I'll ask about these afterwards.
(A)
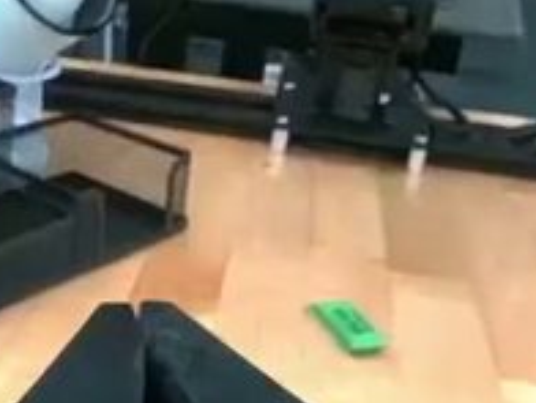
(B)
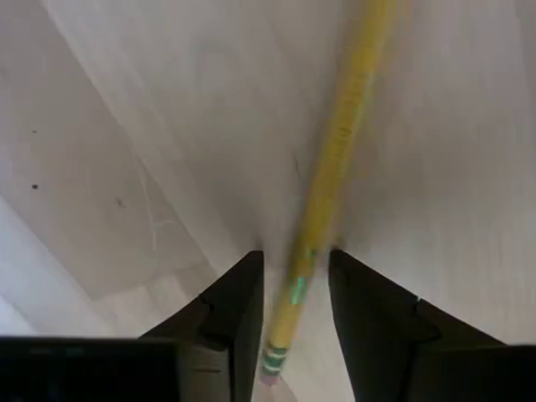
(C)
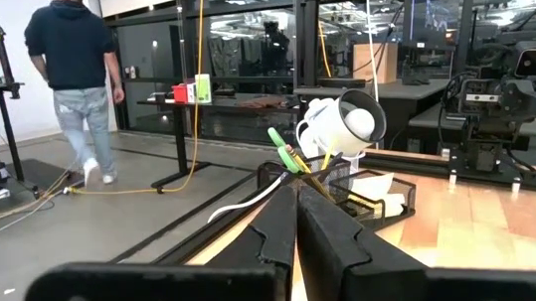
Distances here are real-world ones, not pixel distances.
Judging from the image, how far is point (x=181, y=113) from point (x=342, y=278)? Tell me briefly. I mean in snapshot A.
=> From point (x=181, y=113) to point (x=342, y=278) it is 27.0 centimetres.
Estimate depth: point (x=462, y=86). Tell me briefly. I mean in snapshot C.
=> Point (x=462, y=86) is at a depth of 50.9 centimetres.
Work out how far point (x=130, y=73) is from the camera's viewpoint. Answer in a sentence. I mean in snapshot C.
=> Relative to the camera, point (x=130, y=73) sits at a depth of 472.8 centimetres.
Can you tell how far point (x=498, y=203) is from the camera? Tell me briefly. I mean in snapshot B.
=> Point (x=498, y=203) has a depth from the camera of 9.5 centimetres.
